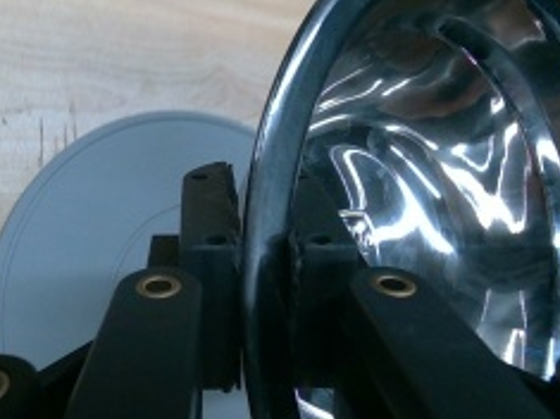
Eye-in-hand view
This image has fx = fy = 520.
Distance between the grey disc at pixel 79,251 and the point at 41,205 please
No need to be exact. approx 20 millimetres
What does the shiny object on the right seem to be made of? Polished metal
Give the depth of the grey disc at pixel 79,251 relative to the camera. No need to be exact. The camera is 168 millimetres from the grey disc at pixel 79,251.
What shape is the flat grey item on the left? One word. Round
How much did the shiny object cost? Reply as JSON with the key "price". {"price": "can't tell from the photo"}
